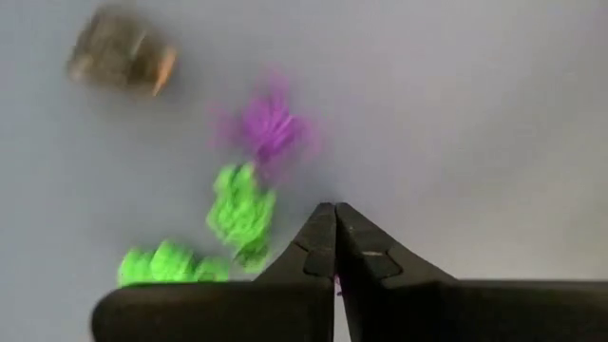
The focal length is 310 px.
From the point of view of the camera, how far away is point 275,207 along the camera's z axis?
10.6cm

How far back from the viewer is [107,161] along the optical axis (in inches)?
3.80

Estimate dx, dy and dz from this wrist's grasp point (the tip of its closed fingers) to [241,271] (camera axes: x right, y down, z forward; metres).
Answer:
(-0.032, 0.018, 0.003)

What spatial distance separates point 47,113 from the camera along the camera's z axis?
0.297 ft

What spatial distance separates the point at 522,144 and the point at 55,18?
152 mm

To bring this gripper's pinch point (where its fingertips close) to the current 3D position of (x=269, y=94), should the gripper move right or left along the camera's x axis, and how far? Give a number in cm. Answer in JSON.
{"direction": "left", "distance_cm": 2.1}

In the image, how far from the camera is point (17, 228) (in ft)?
0.328

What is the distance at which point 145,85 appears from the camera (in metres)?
0.086

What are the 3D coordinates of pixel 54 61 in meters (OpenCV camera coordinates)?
(-0.070, -0.031, 0.087)

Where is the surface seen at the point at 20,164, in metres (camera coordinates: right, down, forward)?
(-0.087, -0.002, 0.094)

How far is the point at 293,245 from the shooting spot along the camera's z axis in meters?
0.074

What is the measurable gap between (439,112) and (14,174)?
0.448ft

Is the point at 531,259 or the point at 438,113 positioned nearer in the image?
the point at 438,113

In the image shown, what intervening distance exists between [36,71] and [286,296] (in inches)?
3.95

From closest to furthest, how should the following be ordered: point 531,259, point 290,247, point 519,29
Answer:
point 290,247
point 519,29
point 531,259

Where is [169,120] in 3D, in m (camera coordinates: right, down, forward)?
(-0.041, -0.016, 0.095)

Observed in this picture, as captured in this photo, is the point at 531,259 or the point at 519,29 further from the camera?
the point at 531,259

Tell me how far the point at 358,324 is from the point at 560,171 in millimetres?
97

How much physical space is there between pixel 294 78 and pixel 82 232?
8.7cm

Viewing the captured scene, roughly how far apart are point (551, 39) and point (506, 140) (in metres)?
0.034

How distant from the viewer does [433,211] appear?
0.113m

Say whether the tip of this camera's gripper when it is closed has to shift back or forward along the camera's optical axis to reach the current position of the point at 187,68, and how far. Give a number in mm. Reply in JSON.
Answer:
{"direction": "back", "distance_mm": 18}

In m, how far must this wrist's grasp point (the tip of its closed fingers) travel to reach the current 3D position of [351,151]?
0.027

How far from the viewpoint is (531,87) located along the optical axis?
0.335 feet

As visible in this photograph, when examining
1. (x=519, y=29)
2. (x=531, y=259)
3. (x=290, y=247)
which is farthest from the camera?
(x=531, y=259)

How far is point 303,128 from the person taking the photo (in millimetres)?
99
